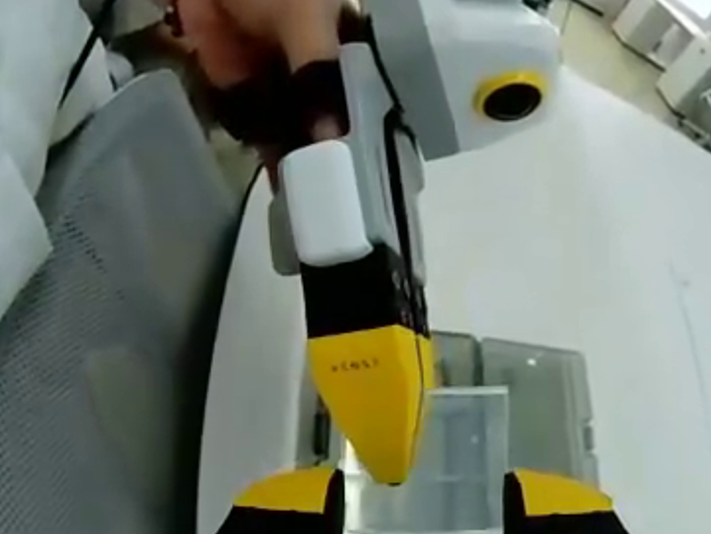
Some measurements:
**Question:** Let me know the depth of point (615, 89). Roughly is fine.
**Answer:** Approximately 253 cm.

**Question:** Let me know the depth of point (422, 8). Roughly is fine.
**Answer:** Approximately 11 cm.

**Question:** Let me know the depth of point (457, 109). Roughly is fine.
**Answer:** Approximately 14 cm.

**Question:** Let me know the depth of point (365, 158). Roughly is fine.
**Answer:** Approximately 11 cm.

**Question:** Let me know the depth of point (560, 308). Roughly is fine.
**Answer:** Approximately 39 cm.

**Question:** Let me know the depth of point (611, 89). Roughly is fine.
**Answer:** Approximately 250 cm.

